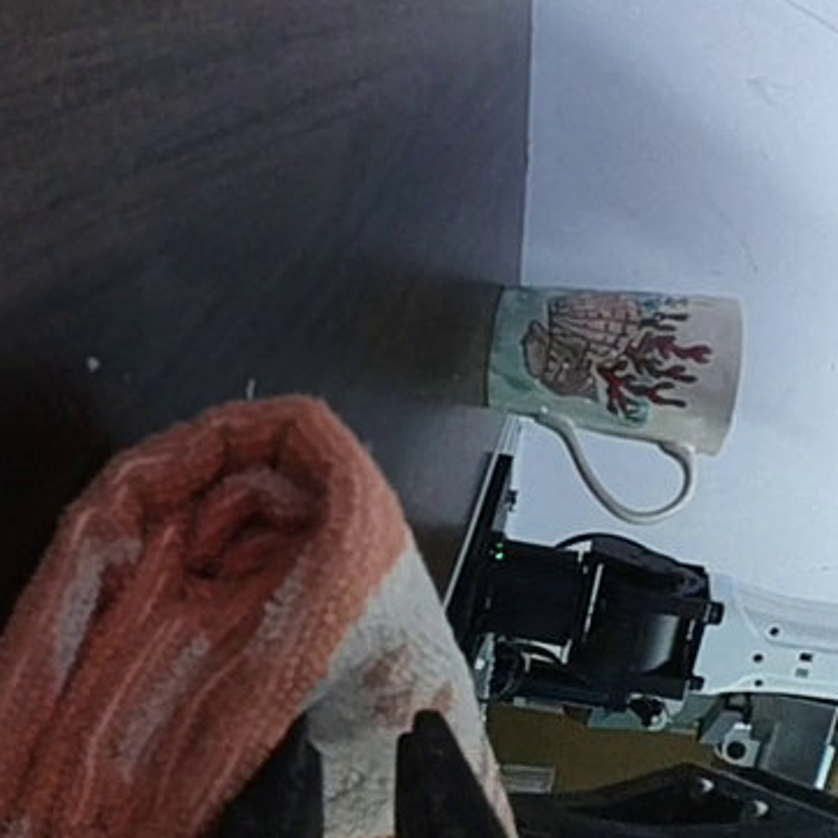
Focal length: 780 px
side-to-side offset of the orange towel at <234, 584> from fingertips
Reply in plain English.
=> To be in line with the orange towel at <234, 584>, the fingertips should slide 1.4 cm left.
